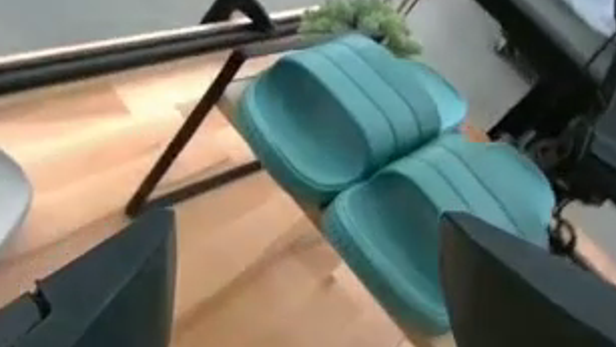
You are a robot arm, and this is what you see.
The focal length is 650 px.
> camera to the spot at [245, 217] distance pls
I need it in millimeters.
571 mm
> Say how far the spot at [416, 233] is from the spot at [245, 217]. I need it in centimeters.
23 cm
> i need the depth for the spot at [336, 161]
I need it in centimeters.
39 cm
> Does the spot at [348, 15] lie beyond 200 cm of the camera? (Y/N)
N
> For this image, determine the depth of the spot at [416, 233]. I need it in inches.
15 in
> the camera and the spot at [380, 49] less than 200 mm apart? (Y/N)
N
